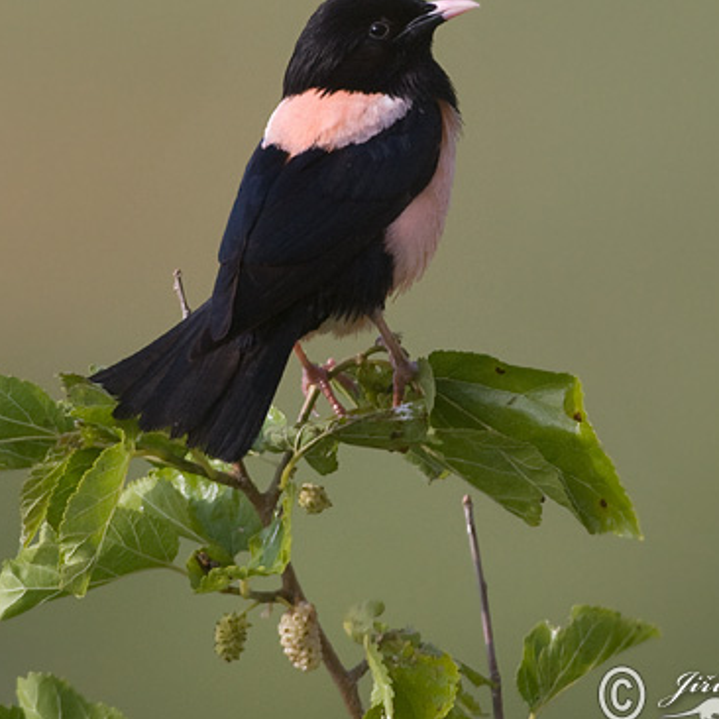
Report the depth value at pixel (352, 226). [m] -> 0.860 m
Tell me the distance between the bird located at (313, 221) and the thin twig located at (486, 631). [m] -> 0.189 m
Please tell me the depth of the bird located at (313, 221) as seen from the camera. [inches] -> 33.5 in
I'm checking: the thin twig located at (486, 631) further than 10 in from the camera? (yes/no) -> yes
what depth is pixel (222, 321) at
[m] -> 0.815 m
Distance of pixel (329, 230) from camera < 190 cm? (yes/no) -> yes
